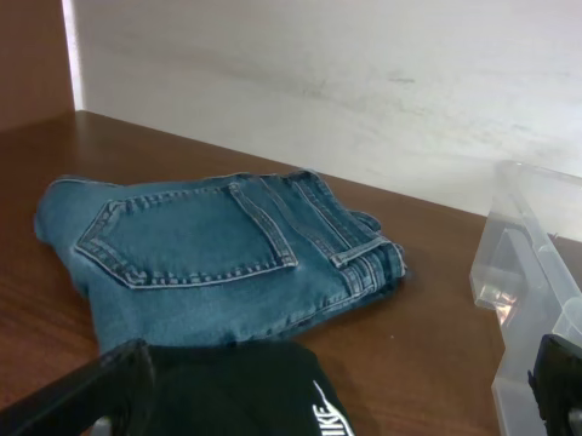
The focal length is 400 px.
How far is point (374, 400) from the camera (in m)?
0.292
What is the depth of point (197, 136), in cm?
65.7
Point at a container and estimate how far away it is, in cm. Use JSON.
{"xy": [580, 234], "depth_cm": 42.6}
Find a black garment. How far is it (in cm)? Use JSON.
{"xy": [251, 389], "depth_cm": 24.5}
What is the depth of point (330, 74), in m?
0.573
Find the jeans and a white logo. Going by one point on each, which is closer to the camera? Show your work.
Jeans: pixel (218, 260), depth: about 31.1 cm
White logo: pixel (326, 418), depth: about 23.7 cm
Compare the depths: 23.7 < 31.1
Closer to the camera: white logo
